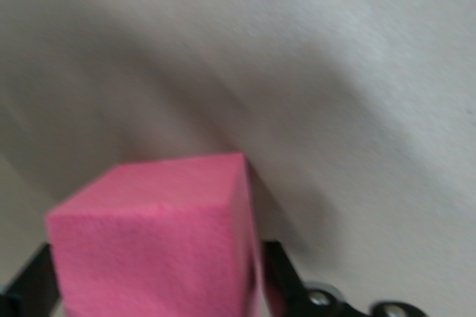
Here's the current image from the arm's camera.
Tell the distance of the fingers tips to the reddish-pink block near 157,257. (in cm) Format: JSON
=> {"estimate_cm": 6.3}
